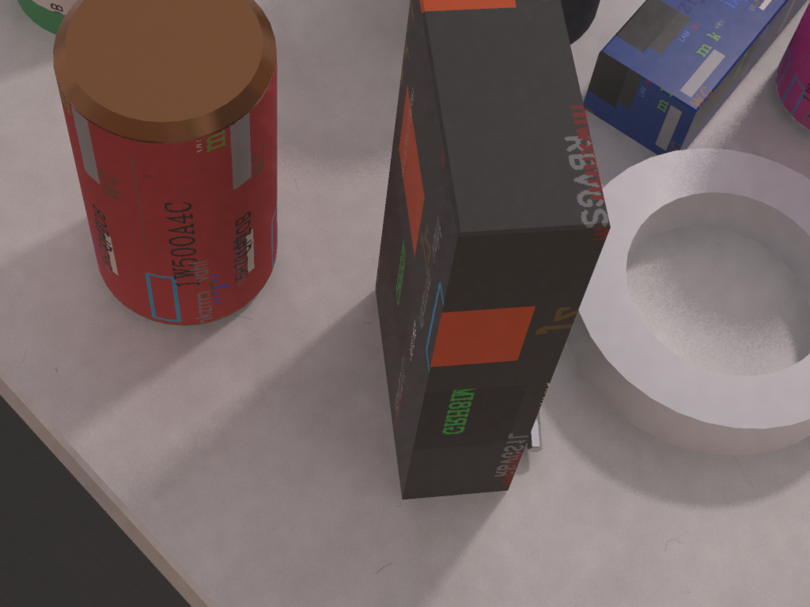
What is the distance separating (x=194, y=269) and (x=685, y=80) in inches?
7.93

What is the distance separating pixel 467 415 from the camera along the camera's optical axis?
0.428 metres

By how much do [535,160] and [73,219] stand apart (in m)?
0.242

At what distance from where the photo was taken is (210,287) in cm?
48.7

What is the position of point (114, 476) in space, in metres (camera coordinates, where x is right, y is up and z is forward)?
(-0.099, -0.059, 0.483)

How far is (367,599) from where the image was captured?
1.539 ft

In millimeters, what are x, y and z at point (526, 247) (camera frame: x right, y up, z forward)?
(29, 13, 342)

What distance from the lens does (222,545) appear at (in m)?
0.474

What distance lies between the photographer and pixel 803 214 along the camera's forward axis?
52.7 centimetres

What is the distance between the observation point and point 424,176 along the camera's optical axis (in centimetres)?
38.1

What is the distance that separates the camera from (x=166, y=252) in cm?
46.3

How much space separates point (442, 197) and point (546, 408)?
0.173 meters

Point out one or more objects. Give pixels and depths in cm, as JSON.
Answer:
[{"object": "box", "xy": [482, 236], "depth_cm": 33.5}]

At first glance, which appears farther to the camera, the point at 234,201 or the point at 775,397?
the point at 775,397

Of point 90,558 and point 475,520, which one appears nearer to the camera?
point 475,520

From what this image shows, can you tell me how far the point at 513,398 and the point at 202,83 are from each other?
13.0 cm

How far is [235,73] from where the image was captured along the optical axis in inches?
16.40
